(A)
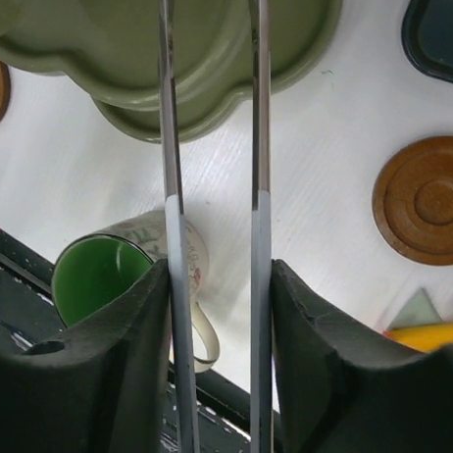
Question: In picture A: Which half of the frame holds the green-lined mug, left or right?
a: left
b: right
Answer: a

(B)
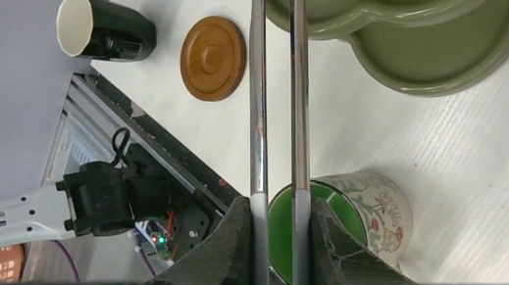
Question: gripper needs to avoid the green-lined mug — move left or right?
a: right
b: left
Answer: b

